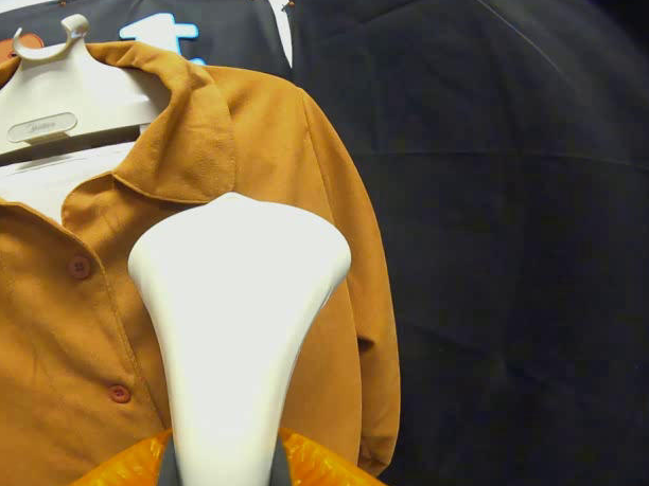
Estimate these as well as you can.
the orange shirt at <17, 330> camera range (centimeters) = 14.6
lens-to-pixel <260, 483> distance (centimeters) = 9.2
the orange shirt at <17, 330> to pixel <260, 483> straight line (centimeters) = 18.2
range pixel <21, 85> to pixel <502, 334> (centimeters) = 72.0
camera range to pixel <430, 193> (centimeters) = 66.3
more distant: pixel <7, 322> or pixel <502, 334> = pixel <502, 334>
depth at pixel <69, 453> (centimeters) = 14.5
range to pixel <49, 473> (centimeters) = 13.1
